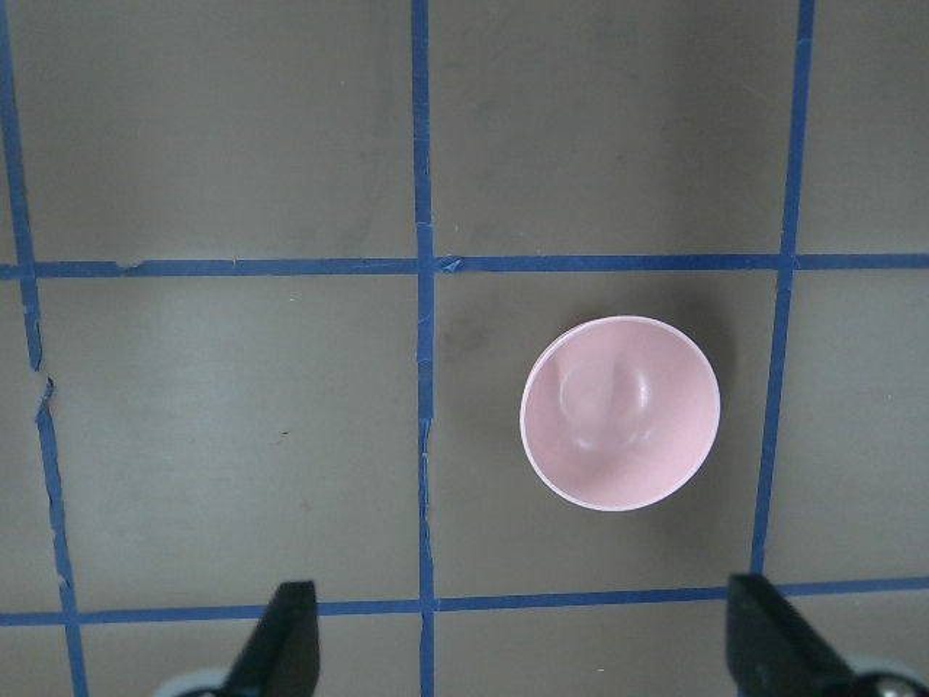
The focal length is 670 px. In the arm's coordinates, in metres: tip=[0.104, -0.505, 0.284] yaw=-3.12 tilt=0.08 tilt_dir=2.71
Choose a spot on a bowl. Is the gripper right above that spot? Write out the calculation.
Bowl: pixel (620, 395)
Spot straight below the gripper: (459, 380)
Error right in the picture ≈ 0.107 m
Error up in the picture ≈ -0.013 m
Picture right, in the arm's axes = (cos(yaw), sin(yaw)) = (cos(-3.12), sin(-3.12)) = (-1.000, -0.022)
Picture up, in the arm's axes = (-sin(yaw), cos(yaw)) = (0.022, -1.000)
Move = error right × picture right + error up × picture up = 0.107 × (-1.000, -0.022) + (-0.013) × (0.022, -1.000) = (-0.107, 0.011) m
New position = tip + move = (0.104, -0.505) + (-0.107, 0.011) = (-0.003, -0.494) m
Distance to move = √((-0.107)² + 0.011²) = 0.108 m
Lined up (within 0.02 m)? 0.108 ≥ 0.02, so no
